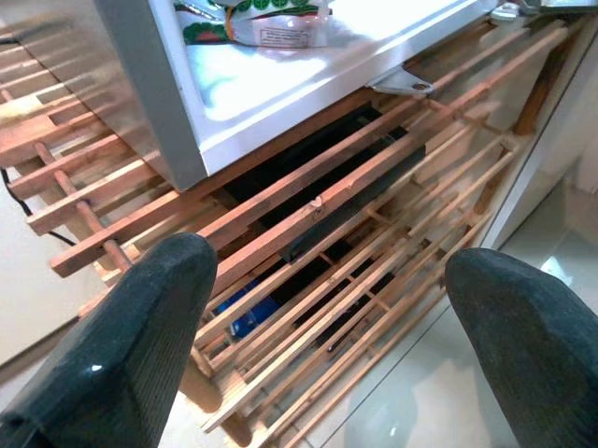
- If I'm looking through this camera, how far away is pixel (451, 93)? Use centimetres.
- Around 35.3 centimetres
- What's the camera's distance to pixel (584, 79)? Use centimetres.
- Around 50.4 centimetres
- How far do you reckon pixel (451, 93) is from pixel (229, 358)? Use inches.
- Around 12.7 inches
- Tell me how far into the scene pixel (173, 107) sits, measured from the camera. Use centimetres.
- Around 21.2 centimetres
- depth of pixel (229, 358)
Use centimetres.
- Around 35.3 centimetres
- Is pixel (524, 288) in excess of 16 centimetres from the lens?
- Nope
